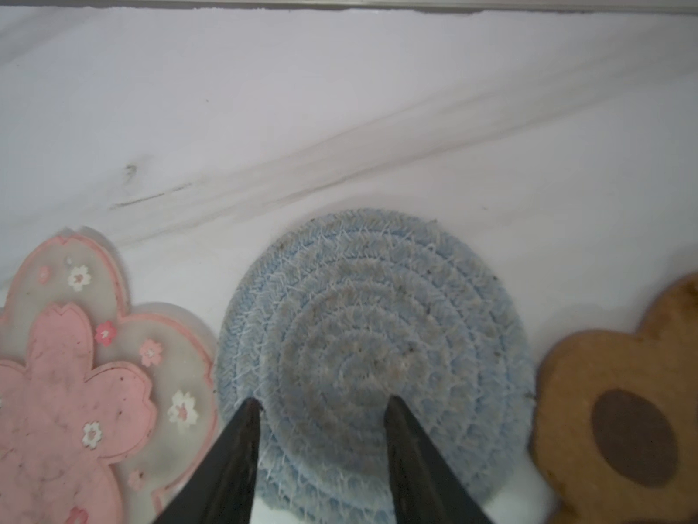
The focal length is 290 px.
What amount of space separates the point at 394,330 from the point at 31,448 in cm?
16.3

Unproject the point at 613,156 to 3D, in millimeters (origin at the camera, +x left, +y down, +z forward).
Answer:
(-87, -33, 105)

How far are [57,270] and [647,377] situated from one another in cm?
22.5

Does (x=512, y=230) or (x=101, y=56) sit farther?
(x=101, y=56)

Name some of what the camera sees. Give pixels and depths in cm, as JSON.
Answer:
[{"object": "grey round", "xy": [368, 346], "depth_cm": 10.6}, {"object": "brown paw", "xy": [645, 409], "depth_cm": 9.5}]

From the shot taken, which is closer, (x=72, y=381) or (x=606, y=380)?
(x=606, y=380)

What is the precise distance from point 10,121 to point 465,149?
224 millimetres

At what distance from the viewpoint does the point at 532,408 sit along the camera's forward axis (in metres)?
0.10

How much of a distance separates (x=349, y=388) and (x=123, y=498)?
10.1cm

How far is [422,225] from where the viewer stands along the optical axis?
10.9 cm

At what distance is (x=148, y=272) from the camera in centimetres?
11.9

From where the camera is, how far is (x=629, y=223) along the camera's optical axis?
10.3cm

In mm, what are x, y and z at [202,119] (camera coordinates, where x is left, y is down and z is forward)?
(66, -59, 122)

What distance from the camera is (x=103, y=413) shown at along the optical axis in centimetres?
11.5

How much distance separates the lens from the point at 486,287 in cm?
10.5

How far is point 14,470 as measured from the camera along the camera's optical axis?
117mm

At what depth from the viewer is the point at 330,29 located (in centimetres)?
11.9
